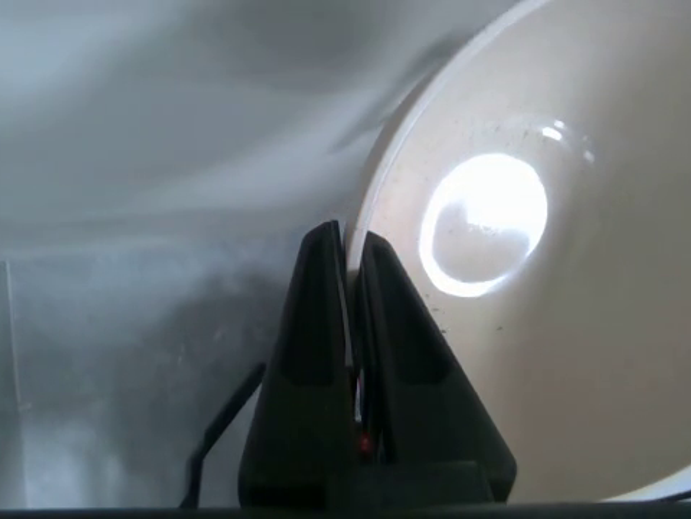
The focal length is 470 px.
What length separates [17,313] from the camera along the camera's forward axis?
0.672m

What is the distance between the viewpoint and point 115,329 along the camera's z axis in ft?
2.449

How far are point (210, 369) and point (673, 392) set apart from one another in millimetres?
743

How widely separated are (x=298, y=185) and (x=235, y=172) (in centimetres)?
8.4

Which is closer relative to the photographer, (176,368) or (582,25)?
(582,25)

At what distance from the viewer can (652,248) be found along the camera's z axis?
167 millimetres

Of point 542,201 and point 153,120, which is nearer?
point 542,201

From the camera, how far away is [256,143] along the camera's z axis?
0.315 m

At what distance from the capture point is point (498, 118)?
0.147m

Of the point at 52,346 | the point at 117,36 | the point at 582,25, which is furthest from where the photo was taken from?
the point at 52,346

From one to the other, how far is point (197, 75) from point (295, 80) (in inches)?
1.93

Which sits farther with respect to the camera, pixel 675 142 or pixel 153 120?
pixel 153 120

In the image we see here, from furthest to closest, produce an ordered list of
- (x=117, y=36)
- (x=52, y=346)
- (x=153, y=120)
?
(x=52, y=346)
(x=153, y=120)
(x=117, y=36)

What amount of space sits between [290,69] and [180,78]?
0.171 feet

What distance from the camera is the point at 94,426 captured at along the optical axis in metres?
0.722

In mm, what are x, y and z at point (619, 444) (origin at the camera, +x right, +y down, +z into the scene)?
(91, 62, 159)

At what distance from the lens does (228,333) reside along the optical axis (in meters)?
0.816

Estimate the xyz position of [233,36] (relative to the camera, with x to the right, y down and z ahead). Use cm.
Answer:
(-4.7, -9.2, 19.0)

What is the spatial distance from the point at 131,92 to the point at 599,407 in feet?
0.791

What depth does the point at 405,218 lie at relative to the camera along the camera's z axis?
14.9 cm

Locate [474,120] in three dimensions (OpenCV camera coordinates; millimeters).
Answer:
(38, -41, 142)

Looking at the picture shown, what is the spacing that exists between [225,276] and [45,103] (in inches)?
24.19

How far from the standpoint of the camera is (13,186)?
334 millimetres
